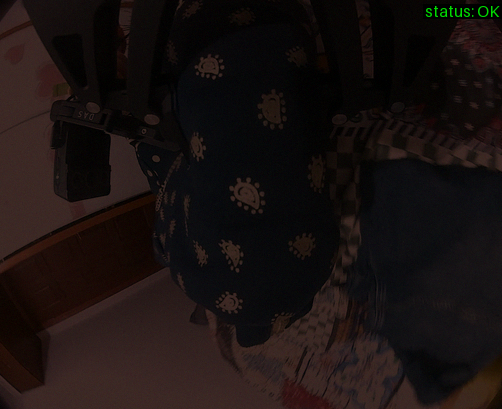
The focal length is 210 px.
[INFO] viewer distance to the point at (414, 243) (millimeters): 131
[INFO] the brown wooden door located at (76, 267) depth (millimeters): 1346
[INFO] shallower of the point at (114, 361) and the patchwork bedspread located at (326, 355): patchwork bedspread located at (326, 355)
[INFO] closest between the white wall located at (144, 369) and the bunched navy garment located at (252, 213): bunched navy garment
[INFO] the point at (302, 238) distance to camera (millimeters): 81
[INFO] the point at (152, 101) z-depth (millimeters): 70
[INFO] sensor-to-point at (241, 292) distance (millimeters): 83
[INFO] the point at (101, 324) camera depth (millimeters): 1337
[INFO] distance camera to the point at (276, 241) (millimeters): 79
